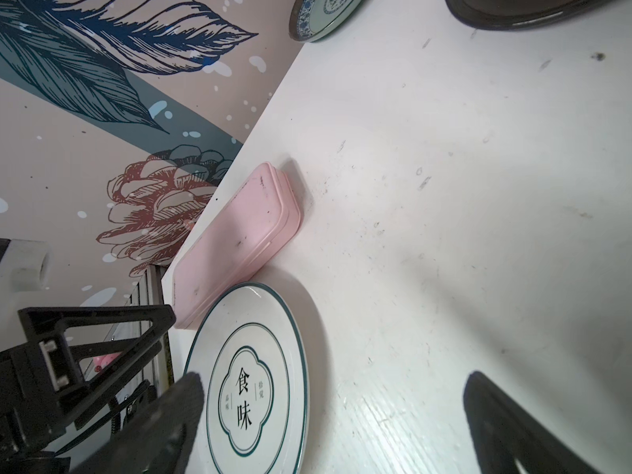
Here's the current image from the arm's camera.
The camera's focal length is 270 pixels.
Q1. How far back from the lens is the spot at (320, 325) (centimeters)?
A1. Depth: 21.5 centimeters.

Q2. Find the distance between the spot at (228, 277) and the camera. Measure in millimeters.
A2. The spot at (228, 277) sits about 276 millimeters away.

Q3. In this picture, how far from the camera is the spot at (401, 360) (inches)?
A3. Close to 6.4 inches.

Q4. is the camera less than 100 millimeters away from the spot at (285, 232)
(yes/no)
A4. No

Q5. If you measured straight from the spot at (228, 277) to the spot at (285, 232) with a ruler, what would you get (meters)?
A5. Close to 0.075 meters.

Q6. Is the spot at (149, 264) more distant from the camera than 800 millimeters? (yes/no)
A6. No

